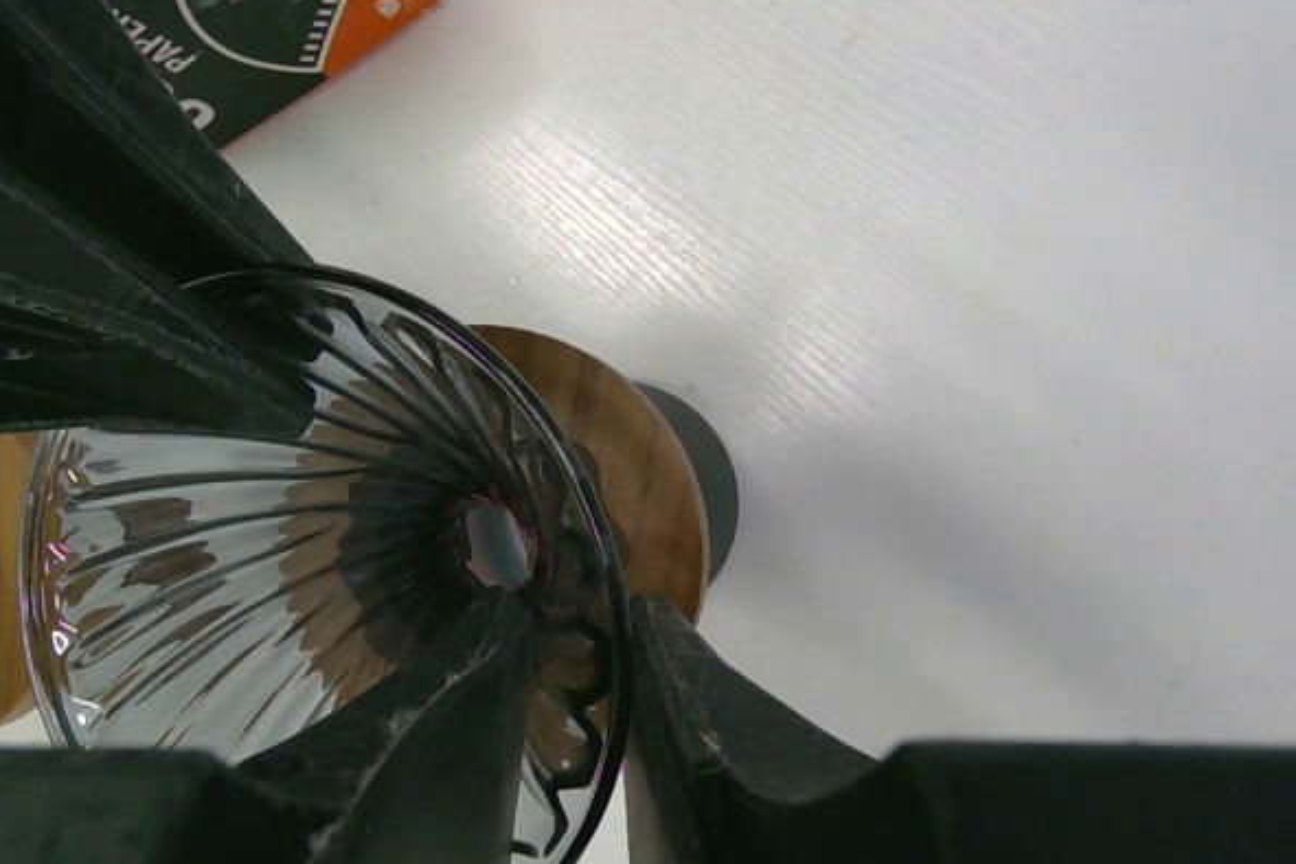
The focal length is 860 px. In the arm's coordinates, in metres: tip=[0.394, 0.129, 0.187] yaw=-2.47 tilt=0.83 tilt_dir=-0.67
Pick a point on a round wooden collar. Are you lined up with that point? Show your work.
Round wooden collar: pixel (634, 457)
Spot straight below the gripper: (591, 589)
Error right in the image ≈ 0.004 m
Error up in the image ≈ 0.024 m
Image right, in the arm's axes = (cos(yaw), sin(yaw)) = (cos(-2.47), sin(-2.47)) = (-0.783, -0.622)
Image up, in the arm's axes = (-sin(yaw), cos(yaw)) = (0.622, -0.783)
Move = error right × image right + error up × image up = 0.004 × (-0.783, -0.622) + 0.024 × (0.622, -0.783) = (0.012, -0.021) m
New position = tip + move = (0.394, 0.129) + (0.012, -0.021) = (0.406, 0.108) m
Distance to move = √(0.012² + (-0.021)²) = 0.024 m
Lined up (within 0.02 m)? 0.024 ≥ 0.02, so no
